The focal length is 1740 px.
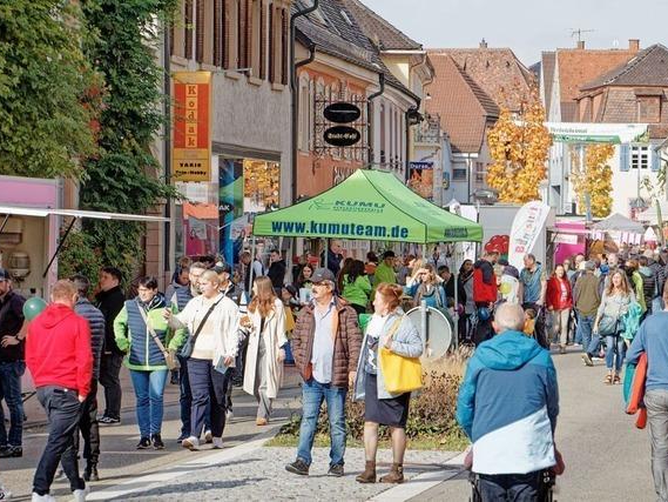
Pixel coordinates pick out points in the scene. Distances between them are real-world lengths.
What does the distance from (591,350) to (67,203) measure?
8634mm

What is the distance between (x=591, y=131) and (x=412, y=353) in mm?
57143

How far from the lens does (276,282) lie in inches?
1152

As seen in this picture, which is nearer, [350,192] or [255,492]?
[255,492]

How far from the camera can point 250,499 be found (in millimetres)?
12669

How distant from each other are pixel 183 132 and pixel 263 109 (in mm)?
7794

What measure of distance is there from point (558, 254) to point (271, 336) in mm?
39254

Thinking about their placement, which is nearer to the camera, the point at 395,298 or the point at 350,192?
the point at 395,298

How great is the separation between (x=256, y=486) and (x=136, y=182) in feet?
45.6

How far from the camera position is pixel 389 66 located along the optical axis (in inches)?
2696

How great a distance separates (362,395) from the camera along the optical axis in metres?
14.0

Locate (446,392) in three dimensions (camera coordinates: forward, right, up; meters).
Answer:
(17.65, 1.15, -1.43)

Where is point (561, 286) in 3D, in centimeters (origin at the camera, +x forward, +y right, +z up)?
(3288, 431, -67)

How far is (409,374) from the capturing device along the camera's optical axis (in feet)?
44.7

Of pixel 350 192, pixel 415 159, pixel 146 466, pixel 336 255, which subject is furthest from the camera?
pixel 415 159

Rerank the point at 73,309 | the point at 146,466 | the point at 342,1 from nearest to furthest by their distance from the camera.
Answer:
the point at 73,309, the point at 146,466, the point at 342,1

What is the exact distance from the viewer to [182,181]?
30.7 metres

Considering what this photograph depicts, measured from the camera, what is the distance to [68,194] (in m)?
26.6

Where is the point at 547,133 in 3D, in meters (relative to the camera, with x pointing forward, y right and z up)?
(75.25, 9.26, 5.09)

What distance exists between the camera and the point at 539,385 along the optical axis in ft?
30.6

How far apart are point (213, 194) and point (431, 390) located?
17270mm

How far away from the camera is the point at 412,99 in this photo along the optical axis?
6373cm
